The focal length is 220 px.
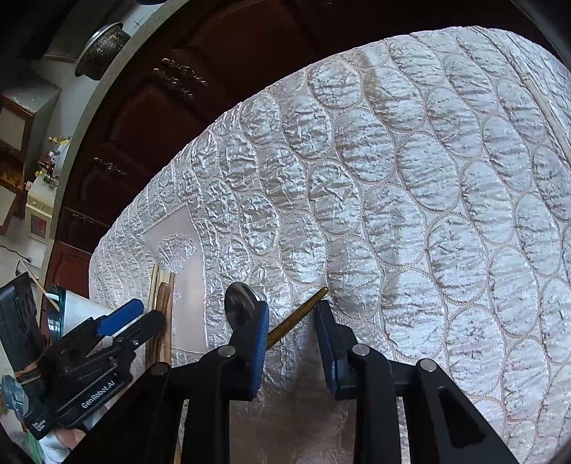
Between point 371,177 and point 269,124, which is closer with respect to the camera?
point 371,177

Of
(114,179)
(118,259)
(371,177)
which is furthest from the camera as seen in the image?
(114,179)

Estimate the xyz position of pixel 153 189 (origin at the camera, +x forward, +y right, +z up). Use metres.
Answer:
(0.202, -0.138, 0.047)

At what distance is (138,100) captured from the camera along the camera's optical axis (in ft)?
1.506

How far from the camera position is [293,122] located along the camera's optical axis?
13.2cm

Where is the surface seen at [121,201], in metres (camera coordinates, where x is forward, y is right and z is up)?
(0.766, -0.699, 0.149)

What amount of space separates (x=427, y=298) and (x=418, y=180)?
0.199ft

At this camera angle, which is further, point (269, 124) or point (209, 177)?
point (209, 177)

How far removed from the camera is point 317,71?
0.120m

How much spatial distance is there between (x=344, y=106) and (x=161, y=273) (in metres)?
0.233

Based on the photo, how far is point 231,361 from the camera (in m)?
0.070

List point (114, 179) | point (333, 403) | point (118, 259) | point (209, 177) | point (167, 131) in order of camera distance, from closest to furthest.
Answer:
point (333, 403), point (209, 177), point (118, 259), point (167, 131), point (114, 179)

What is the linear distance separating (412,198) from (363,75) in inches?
3.22

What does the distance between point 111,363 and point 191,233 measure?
0.428ft

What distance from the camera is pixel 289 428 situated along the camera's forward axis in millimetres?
93

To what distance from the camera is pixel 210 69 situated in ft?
1.494

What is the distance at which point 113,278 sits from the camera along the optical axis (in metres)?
0.291

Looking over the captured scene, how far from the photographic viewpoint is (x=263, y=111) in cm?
13.9

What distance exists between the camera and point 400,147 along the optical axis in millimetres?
106

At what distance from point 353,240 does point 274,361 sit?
86 mm

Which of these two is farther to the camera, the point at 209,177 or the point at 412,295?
the point at 209,177

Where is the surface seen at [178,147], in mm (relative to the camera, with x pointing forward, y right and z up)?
(648, -355, 289)

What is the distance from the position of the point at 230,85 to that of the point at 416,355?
0.670m
